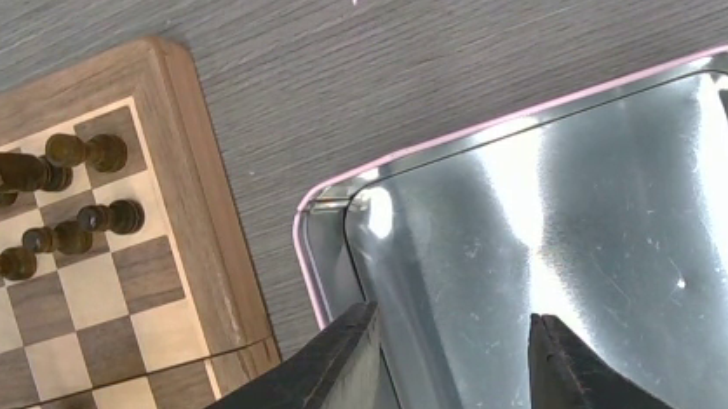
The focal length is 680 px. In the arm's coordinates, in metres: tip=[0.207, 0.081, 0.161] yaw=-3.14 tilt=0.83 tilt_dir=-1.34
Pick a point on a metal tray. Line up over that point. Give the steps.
Metal tray: pixel (648, 209)
Spot straight below the gripper: (539, 264)
Gap right in the picture ≈ 0.044 m
Gap up in the picture ≈ 0.024 m
Picture right, in the arm's axes = (cos(yaw), sin(yaw)) = (cos(-3.14), sin(-3.14)) = (-1.000, -0.002)
Picture up, in the arm's axes = (-sin(yaw), cos(yaw)) = (0.002, -1.000)
Move = gap right × picture right + gap up × picture up = 0.044 × (-1.000, -0.002) + 0.024 × (0.002, -1.000) = (-0.044, -0.024) m
New position = tip + move = (0.207, 0.081) + (-0.044, -0.024) = (0.163, 0.057) m
Distance to move = √((-0.044)² + (-0.024)²) = 0.050 m
Lined up before moving (within 0.02 m)? 0.050 ≥ 0.02, so no
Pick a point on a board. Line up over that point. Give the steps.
Board: pixel (141, 328)
Spot straight below the gripper: (539, 264)
Gap right in the picture ≈ -0.175 m
Gap up in the picture ≈ -0.032 m
Picture right, in the arm's axes = (cos(yaw), sin(yaw)) = (cos(-3.14), sin(-3.14)) = (-1.000, -0.002)
Picture up, in the arm's axes = (-sin(yaw), cos(yaw)) = (0.002, -1.000)
Move = gap right × picture right + gap up × picture up = -0.175 × (-1.000, -0.002) + (-0.032) × (0.002, -1.000) = (0.175, 0.032) m
New position = tip + move = (0.207, 0.081) + (0.175, 0.032) = (0.382, 0.113) m
Distance to move = √(0.175² + 0.032²) = 0.178 m
Lined up before moving (within 0.02 m)? 0.178 ≥ 0.02, so no
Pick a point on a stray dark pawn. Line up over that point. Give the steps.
Stray dark pawn: pixel (6, 171)
Spot straight below the gripper: (539, 264)
Gap right in the picture ≈ -0.212 m
Gap up in the picture ≈ 0.037 m
Picture right, in the arm's axes = (cos(yaw), sin(yaw)) = (cos(-3.14), sin(-3.14)) = (-1.000, -0.002)
Picture up, in the arm's axes = (-sin(yaw), cos(yaw)) = (0.002, -1.000)
Move = gap right × picture right + gap up × picture up = -0.212 × (-1.000, -0.002) + 0.037 × (0.002, -1.000) = (0.212, -0.037) m
New position = tip + move = (0.207, 0.081) + (0.212, -0.037) = (0.419, 0.044) m
Distance to move = √(0.212² + (-0.037)²) = 0.215 m
Lined up before moving (within 0.02 m)? 0.215 ≥ 0.02, so no
